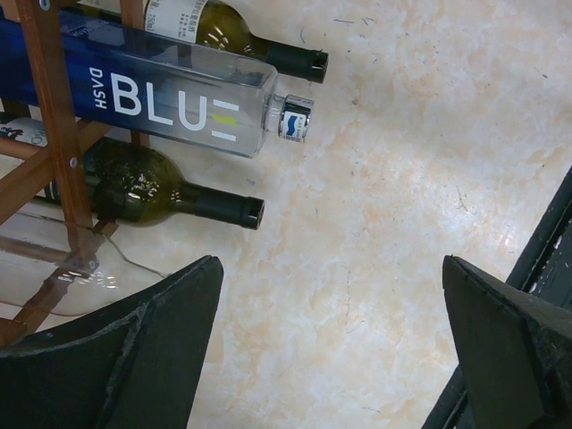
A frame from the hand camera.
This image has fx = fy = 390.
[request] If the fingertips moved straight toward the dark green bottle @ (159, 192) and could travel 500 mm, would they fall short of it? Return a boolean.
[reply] false
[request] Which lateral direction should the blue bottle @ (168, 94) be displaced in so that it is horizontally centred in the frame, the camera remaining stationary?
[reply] right
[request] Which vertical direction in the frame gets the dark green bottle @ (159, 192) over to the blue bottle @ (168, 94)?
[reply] up
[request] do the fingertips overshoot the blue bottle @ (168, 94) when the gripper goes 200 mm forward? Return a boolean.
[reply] true
